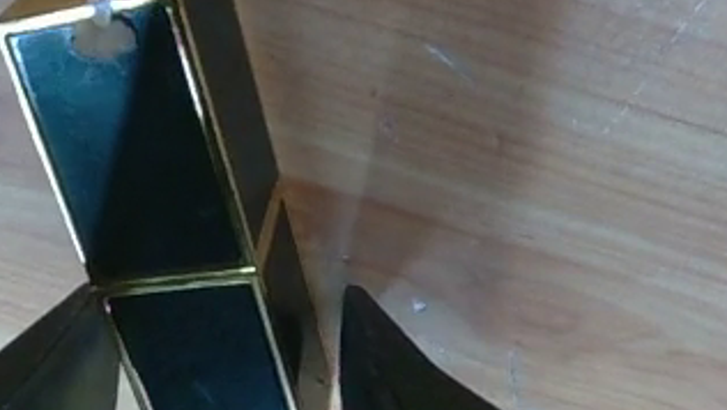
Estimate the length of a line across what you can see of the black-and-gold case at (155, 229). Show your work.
Real size ≈ 2.8 cm
Edges: (76, 250), (281, 196)
Size in pixels = √((281 - 76)² + (250 - 196)²) = 212 px
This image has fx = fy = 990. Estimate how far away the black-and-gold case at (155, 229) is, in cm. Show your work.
Distance from the camera = focal length × real size / size in pixels = 990 × 2.8 / 212 = 13.1 cm
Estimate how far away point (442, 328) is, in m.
0.150
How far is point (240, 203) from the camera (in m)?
0.123
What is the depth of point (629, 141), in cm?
13.0
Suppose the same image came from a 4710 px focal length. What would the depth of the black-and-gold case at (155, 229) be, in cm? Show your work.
Distance from the camera = focal length × real size / size in pixels = 4710 × 2.8 / 212 = 62.2 cm
